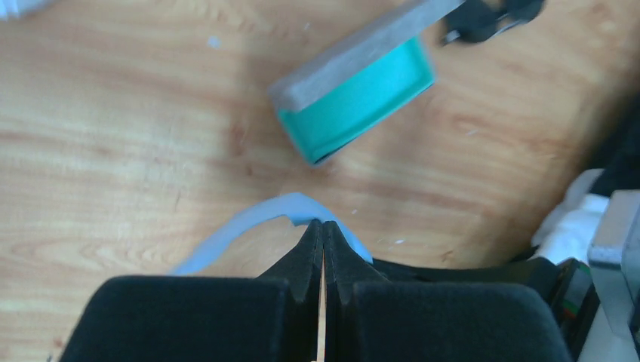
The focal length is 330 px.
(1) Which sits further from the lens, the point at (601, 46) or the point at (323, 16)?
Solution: Probably the point at (601, 46).
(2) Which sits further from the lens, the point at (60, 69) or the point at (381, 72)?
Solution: Probably the point at (381, 72).
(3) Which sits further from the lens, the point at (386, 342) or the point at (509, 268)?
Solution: Probably the point at (509, 268).
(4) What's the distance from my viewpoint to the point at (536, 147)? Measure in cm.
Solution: About 42.3 cm from the camera.
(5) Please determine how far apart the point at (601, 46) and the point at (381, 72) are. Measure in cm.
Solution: Estimated: 34.5 cm.
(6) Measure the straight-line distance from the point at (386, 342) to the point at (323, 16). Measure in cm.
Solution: My estimate is 31.3 cm.
